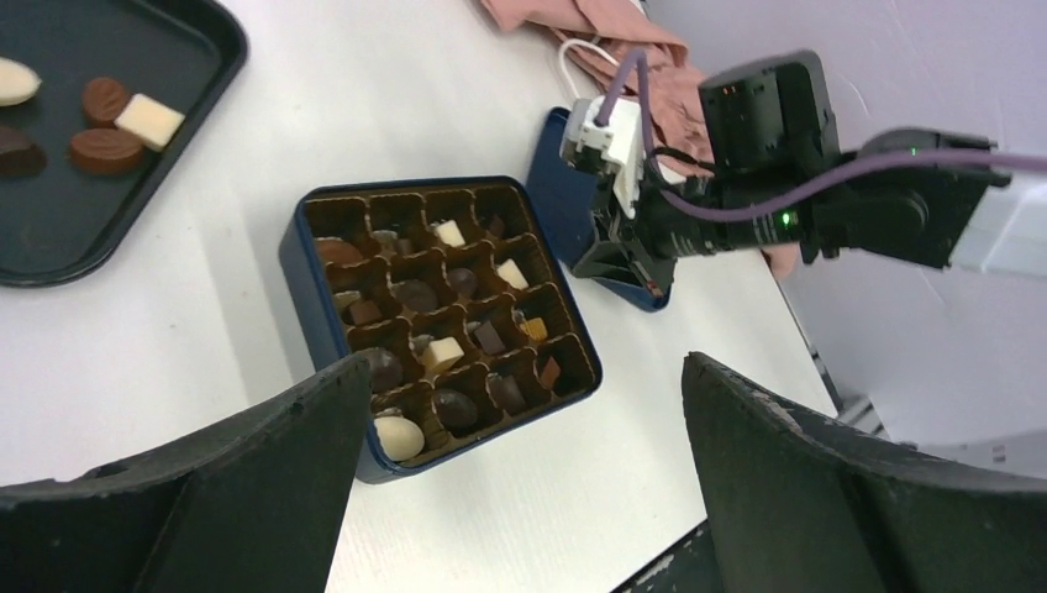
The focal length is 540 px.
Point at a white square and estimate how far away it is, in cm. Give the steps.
Pixel: (151, 120)
Endpoints: (138, 138), (160, 103)
Size in the image = √((160 - 138)² + (138 - 103)²) = 41 px
Physical size ≈ 2.7 cm
Depth = focal length × physical size / size in the image = 540 × 2.7 / 41 = 35.6 cm
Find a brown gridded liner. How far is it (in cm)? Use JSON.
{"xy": [351, 215], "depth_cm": 35.8}
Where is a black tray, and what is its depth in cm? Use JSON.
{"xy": [162, 43], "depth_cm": 36.5}
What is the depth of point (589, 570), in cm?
40.0
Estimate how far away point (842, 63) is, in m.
0.688
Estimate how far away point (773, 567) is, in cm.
9.4
